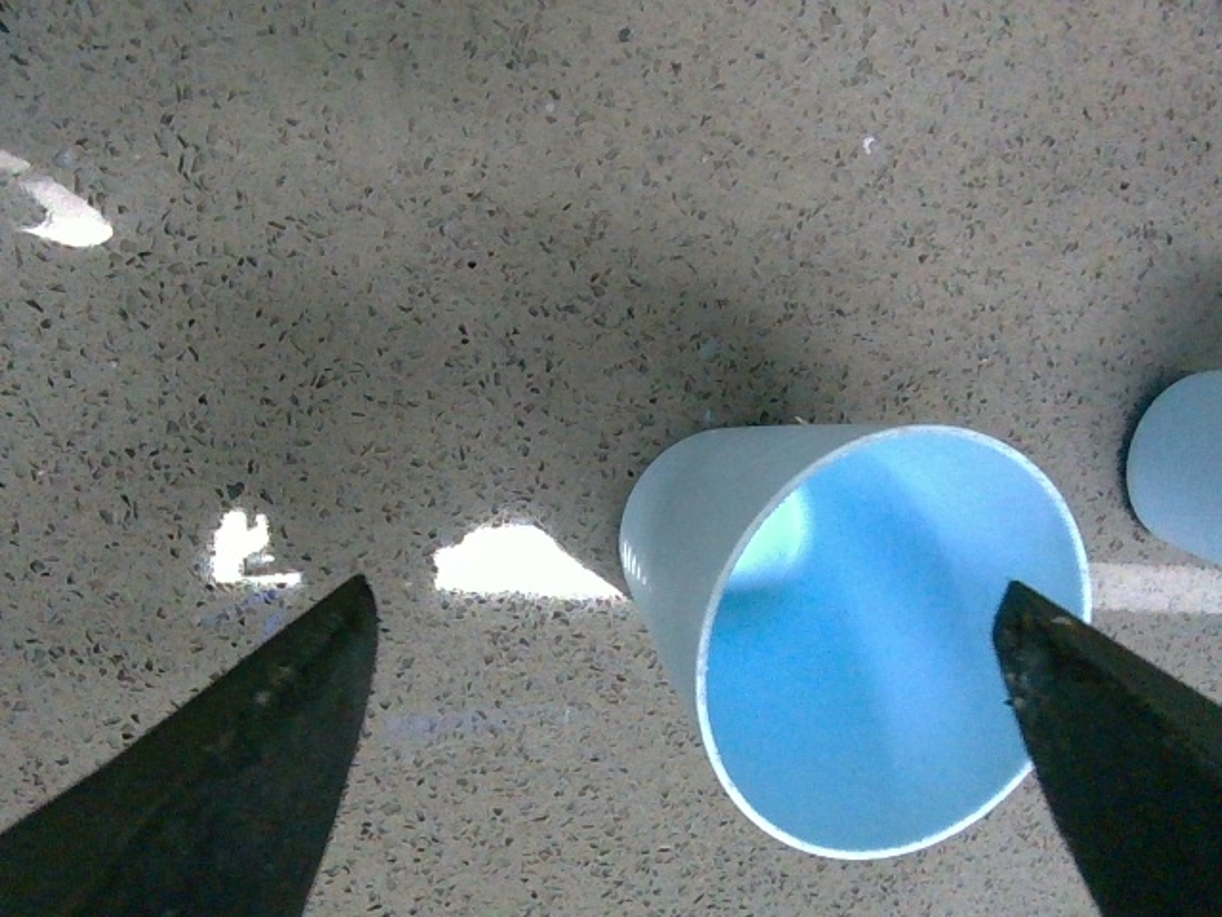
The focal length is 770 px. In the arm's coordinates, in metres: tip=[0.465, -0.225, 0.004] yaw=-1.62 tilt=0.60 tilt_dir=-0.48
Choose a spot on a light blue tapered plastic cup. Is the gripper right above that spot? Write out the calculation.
Light blue tapered plastic cup: pixel (821, 572)
Where the gripper would land: (542, 546)
Error right in the picture ≈ 0.069 m
Error up in the picture ≈ -0.006 m
Picture right, in the arm's axes = (cos(yaw), sin(yaw)) = (cos(-1.62), sin(-1.62)) = (-0.049, -0.999)
Picture up, in the arm's axes = (-sin(yaw), cos(yaw)) = (0.999, -0.049)
Move = error right × picture right + error up × picture up = 0.069 × (-0.049, -0.999) + (-0.006) × (0.999, -0.049) = (-0.009, -0.069) m
Target = tip + move = (0.465, -0.225) + (-0.009, -0.069) = (0.456, -0.294) m
Length of the move = √((-0.009)² + (-0.069)²) = 0.070 m
Lined up (within 0.02 m)? 0.070 ≥ 0.02, so no
